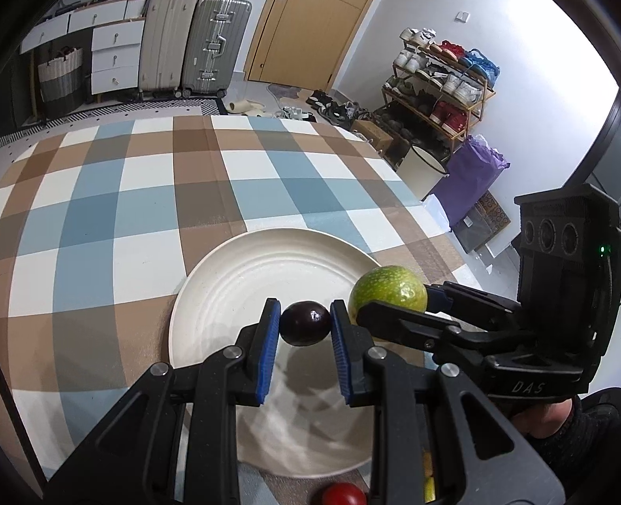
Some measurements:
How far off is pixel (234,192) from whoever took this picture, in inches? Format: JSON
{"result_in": 12.8}
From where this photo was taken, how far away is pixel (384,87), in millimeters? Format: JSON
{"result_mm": 1737}
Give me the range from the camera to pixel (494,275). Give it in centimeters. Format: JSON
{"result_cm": 169.0}
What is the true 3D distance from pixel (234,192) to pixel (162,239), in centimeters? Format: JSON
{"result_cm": 12.5}
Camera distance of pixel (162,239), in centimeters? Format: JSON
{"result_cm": 24.1}
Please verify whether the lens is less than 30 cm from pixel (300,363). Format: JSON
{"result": true}
